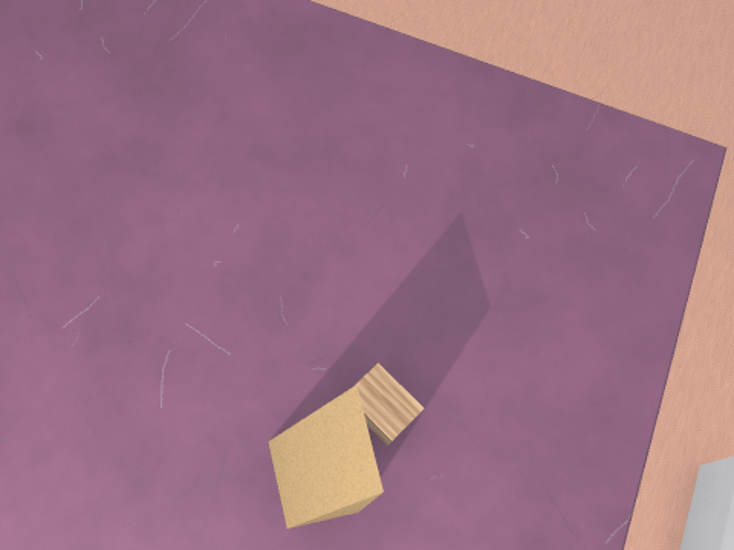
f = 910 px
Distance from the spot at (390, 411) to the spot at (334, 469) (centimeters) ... 7.9
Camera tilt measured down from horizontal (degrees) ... 70
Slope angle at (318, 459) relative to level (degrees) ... 70
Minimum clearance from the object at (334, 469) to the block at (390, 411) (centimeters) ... 1.3
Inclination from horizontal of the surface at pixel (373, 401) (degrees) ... 0
